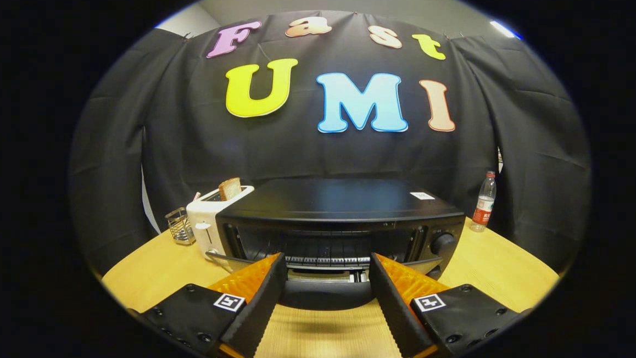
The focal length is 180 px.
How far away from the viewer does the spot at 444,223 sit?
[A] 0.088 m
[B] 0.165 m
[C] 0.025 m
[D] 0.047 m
B
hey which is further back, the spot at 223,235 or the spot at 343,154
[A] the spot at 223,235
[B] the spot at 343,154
B
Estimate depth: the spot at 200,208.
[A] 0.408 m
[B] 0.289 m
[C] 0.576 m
B
